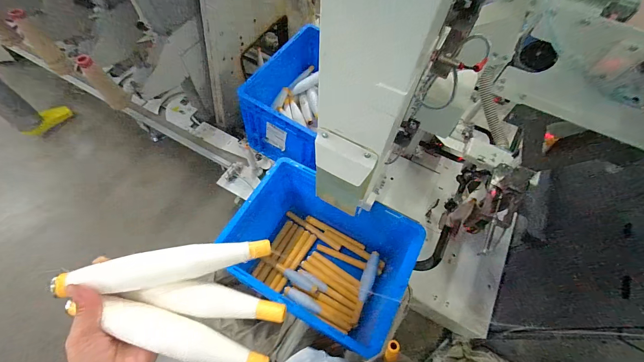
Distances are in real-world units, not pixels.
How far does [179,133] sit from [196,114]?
133 millimetres

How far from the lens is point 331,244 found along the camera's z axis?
2.950ft

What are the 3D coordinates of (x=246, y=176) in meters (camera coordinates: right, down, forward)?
(-0.359, -0.021, 1.350)

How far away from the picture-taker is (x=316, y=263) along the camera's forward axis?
33.75 inches

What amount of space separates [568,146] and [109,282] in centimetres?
101.3

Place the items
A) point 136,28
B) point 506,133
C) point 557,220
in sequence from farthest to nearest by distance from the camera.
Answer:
point 136,28, point 506,133, point 557,220

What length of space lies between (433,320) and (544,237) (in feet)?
1.796

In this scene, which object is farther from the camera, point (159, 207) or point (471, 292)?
point (159, 207)

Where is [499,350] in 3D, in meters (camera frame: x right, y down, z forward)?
(0.727, 0.693, 1.169)

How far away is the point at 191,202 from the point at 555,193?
1476 millimetres

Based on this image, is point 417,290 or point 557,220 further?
point 417,290

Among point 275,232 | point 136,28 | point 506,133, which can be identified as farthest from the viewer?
point 136,28

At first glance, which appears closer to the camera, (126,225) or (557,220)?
(557,220)

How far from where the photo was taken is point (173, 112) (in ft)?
5.024

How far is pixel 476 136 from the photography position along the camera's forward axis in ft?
5.228

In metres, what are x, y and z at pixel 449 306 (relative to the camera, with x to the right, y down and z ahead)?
(0.544, 0.532, 1.216)

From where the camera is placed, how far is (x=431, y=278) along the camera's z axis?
1.257 m

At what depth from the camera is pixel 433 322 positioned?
4.027 ft

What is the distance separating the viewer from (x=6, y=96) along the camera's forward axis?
4.911 feet

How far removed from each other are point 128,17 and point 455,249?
1.695 meters

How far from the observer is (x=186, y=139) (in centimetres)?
148.1

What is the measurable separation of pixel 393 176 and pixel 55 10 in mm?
1755

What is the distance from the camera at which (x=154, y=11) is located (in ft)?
3.714
